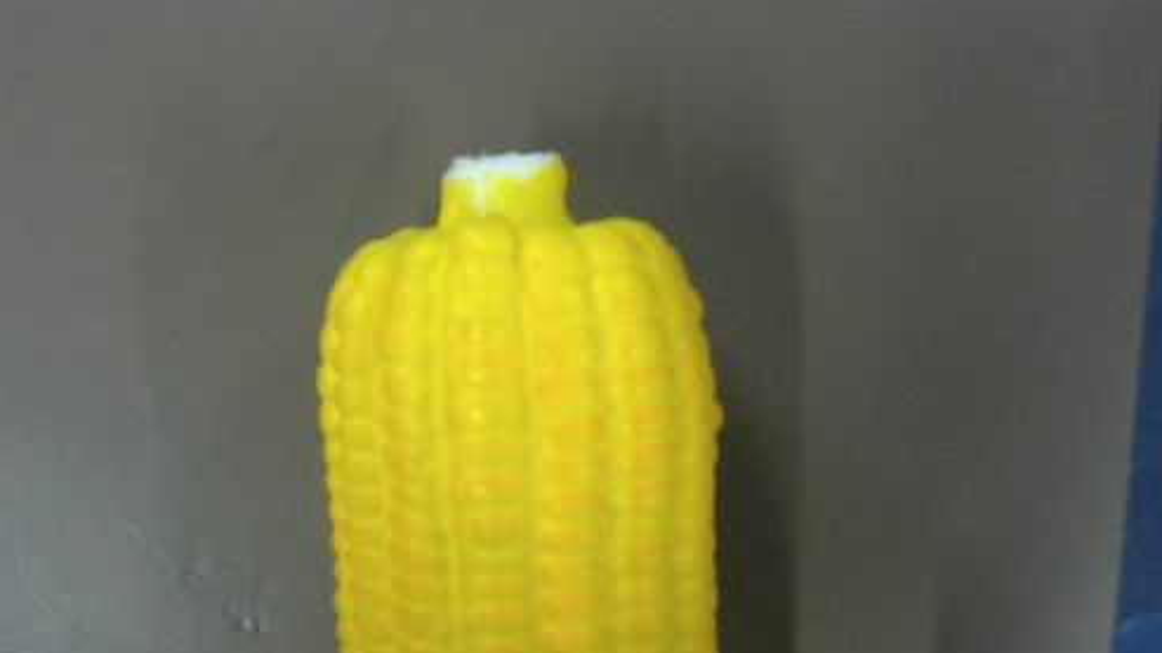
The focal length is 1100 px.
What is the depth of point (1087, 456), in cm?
17.2
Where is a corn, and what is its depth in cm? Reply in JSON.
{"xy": [519, 385], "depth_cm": 12.2}
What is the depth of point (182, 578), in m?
0.170
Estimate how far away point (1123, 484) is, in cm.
17.2
